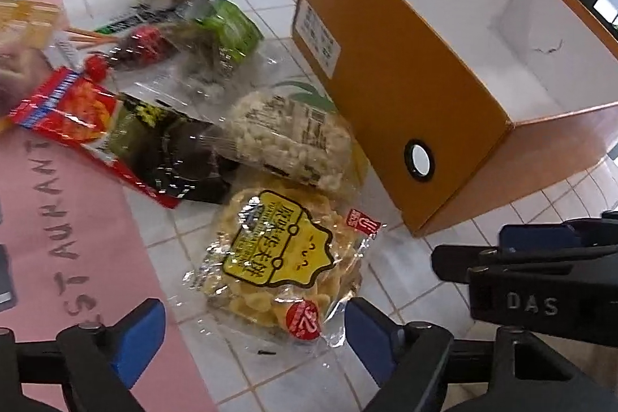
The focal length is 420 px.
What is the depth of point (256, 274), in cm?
21.0
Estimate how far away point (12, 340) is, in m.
0.082
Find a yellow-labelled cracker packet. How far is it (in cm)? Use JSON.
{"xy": [287, 264], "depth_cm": 21.5}
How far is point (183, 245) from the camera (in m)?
0.244
